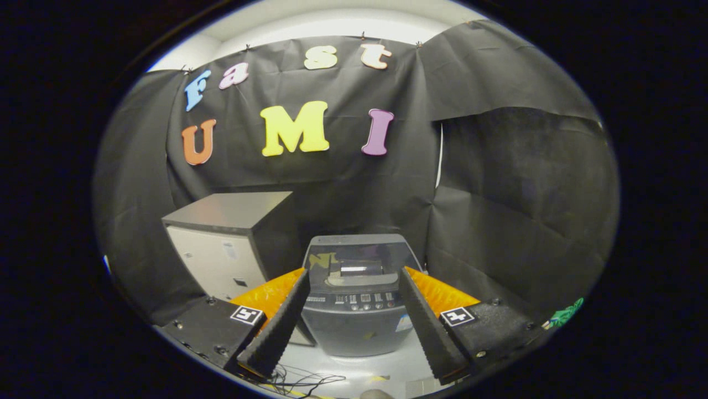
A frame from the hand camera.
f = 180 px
<question>Depth check: is the grey top-loading washing machine near column 357, row 299 in front of the spot at column 384, row 131 from the camera's point of view?</question>
<answer>Yes.</answer>
<question>Give me the range from the camera to the grey cabinet near column 227, row 244. Report lengths in millimetres.</question>
<answer>307</answer>
<question>What's the distance from my viewpoint to the spot at column 312, row 105 in millimetres?</question>
<answer>759</answer>
<question>Depth estimate for the spot at column 346, row 309, please. Report lengths in millimetres.</question>
<answer>372</answer>
<question>The spot at column 421, row 160 or the spot at column 465, row 230, which one's closer?</question>
<answer>spot at column 465, row 230</answer>
<question>please estimate depth for the spot at column 338, row 108
Report lengths in millimetres.</question>
<answer>792</answer>
